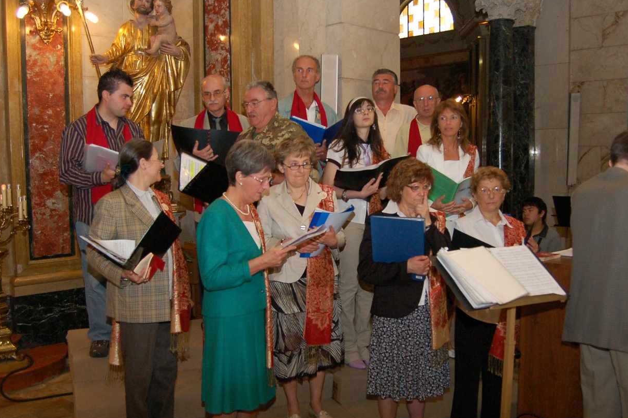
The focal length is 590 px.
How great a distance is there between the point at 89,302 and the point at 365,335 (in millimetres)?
2019

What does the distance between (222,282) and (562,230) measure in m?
7.53

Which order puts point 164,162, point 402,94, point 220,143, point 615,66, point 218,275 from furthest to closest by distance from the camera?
point 402,94, point 615,66, point 164,162, point 220,143, point 218,275

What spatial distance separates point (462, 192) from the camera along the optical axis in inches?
144

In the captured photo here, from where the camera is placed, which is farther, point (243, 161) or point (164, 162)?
point (164, 162)

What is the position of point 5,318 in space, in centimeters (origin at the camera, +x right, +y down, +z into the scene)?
(-282, 100, 556)

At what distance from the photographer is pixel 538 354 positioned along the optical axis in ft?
11.0

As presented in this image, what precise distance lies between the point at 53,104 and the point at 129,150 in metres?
3.31

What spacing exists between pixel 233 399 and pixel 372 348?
2.66 ft

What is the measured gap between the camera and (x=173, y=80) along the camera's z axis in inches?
245

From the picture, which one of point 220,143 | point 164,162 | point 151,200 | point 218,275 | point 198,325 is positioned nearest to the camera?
point 218,275

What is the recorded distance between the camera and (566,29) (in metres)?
9.22

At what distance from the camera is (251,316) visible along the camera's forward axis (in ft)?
9.40

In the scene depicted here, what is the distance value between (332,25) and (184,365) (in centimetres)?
312

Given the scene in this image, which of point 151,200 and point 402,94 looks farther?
point 402,94

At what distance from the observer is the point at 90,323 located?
4342 millimetres

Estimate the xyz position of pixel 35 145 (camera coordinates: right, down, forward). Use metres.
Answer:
(-2.66, -0.61, 5.81)

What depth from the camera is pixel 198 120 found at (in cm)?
466

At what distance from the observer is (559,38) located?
9.26 meters

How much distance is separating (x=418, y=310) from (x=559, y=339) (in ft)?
2.74

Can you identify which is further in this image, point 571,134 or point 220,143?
point 571,134

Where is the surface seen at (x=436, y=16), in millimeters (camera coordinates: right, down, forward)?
(2969, -4642, 14211)

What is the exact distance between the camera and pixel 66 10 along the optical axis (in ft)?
19.0
